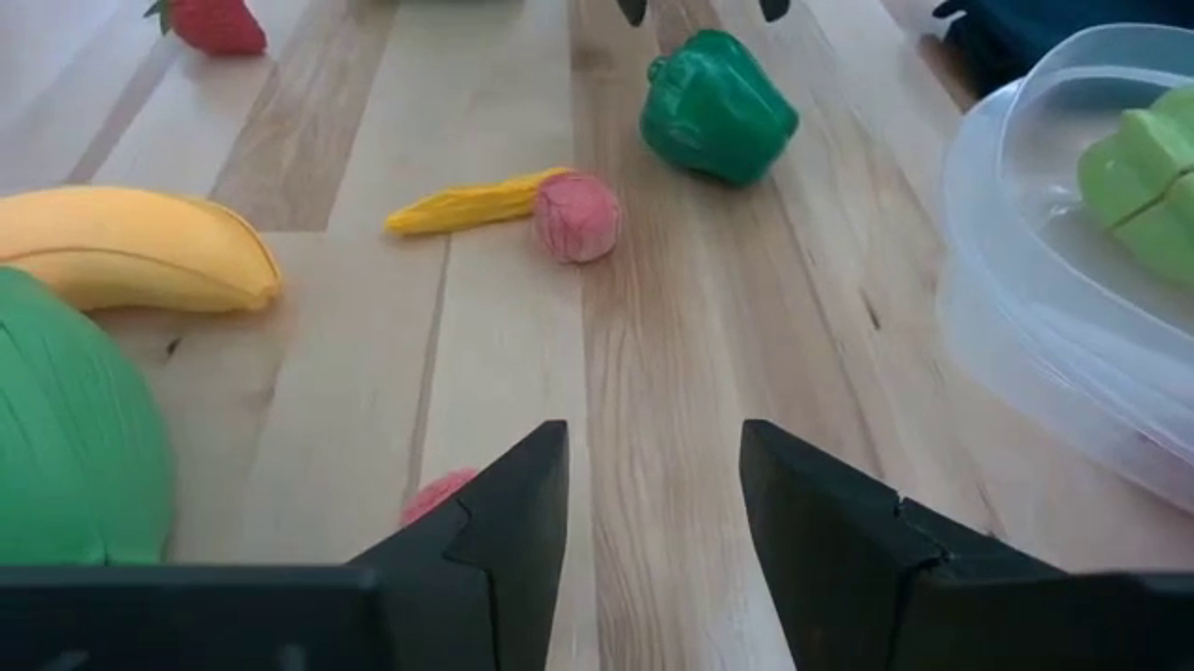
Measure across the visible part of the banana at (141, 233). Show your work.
Physical size ~ 3.3 cm
Edge pixels: (139, 306), (143, 190)
Size in pixels = sqrt((143 - 139)**2 + (306 - 190)**2) = 116 px
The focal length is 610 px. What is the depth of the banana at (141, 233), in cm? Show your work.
Distance = focal length * physical size / size in pixels = 610 * 3.3 / 116 = 17.4 cm
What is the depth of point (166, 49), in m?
0.275
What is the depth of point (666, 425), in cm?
16.9
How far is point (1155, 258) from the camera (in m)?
0.202
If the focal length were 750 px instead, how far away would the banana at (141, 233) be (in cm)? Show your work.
Distance = focal length * physical size / size in pixels = 750 * 3.3 / 116 = 21.3 cm
